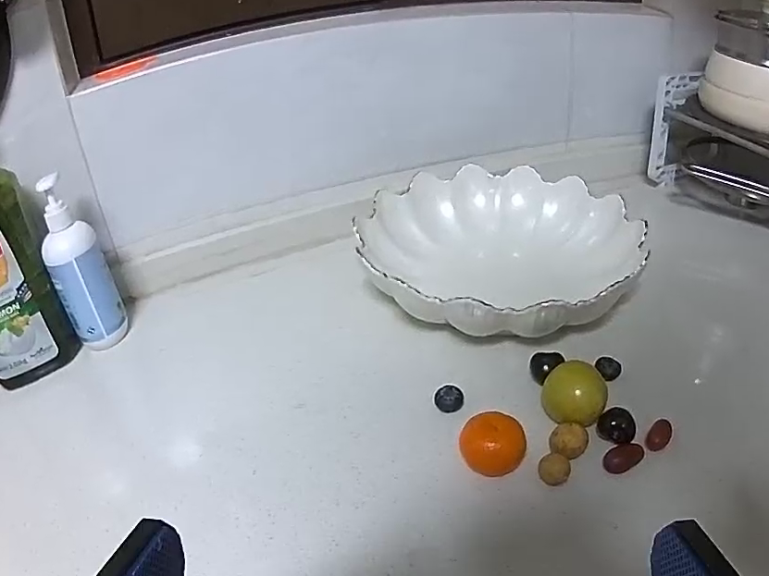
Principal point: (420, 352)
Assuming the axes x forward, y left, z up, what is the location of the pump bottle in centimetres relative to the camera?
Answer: 47.5, 32.3, 8.4
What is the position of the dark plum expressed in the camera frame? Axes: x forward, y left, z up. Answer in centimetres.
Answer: 39.3, -14.4, -4.5
